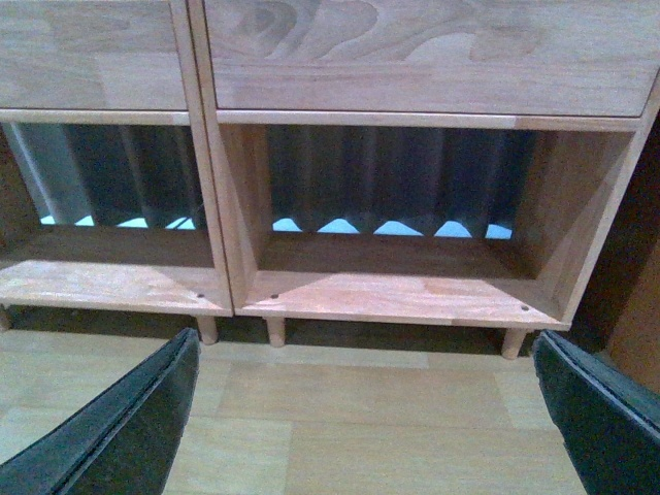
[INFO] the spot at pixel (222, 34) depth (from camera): 49.4 cm.
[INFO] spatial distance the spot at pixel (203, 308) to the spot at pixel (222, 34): 47.7 cm.
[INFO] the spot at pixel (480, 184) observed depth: 90.3 cm.
